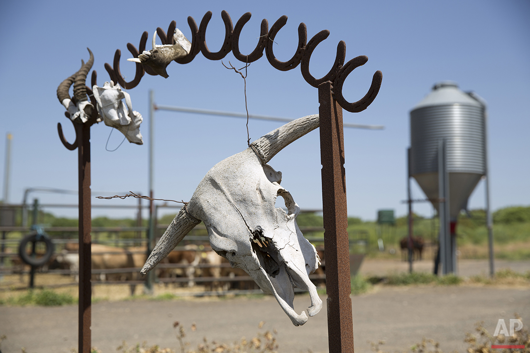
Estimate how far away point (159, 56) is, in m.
2.38
